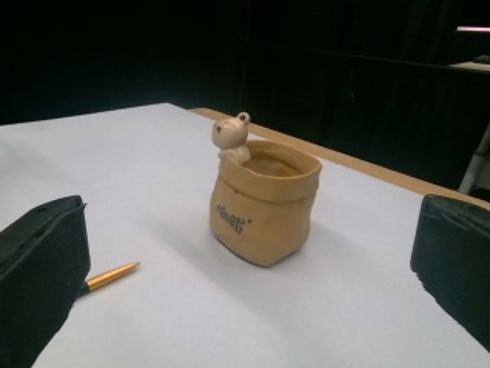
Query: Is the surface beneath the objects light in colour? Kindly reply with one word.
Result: Yes
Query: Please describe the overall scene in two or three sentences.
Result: A tan, sack-shaped container with a small pale animal figure on its rim stands on a white surface. A thin, gold-coloured, pointed object lies to its left, and two dark gripper fingers frame the view. The background is largely dark.
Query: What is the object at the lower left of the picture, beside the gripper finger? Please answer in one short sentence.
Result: It is a slender, pointed, gold-coloured object resembling a pen or pencil.
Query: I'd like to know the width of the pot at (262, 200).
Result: 3.0 inches
